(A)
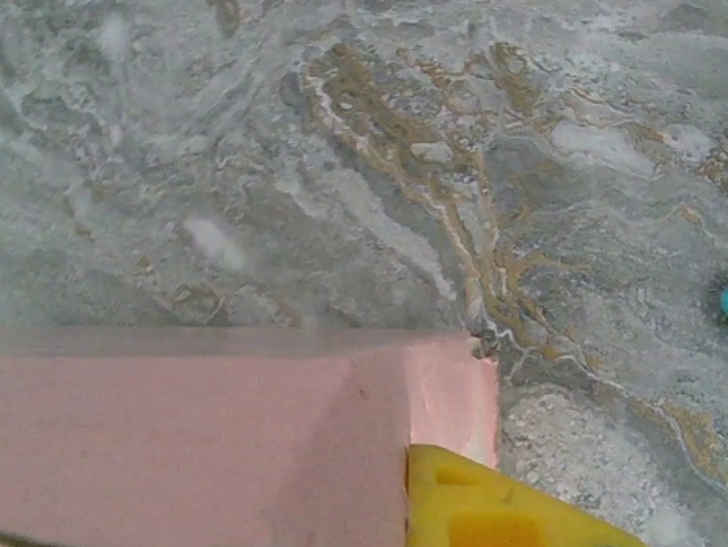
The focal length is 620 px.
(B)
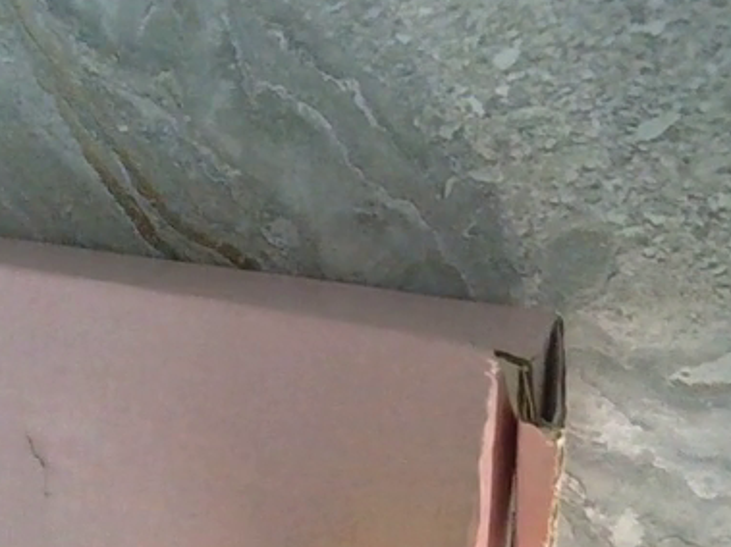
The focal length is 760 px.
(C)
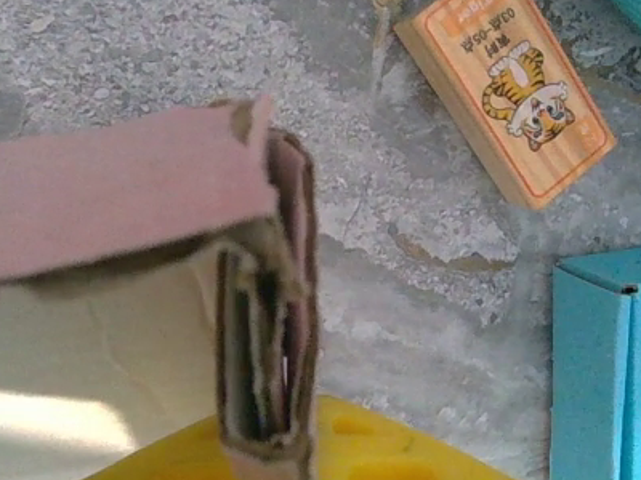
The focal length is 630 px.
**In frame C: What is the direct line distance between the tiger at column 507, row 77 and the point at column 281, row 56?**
5.6 cm

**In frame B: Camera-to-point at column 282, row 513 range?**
9.5 cm

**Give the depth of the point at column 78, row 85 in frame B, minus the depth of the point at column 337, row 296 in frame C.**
-3.4 cm

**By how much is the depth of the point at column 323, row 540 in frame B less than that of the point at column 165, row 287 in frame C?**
5.9 cm

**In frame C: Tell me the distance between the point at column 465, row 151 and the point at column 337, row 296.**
5.3 cm

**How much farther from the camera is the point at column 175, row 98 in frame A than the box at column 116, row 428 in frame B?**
16.6 cm

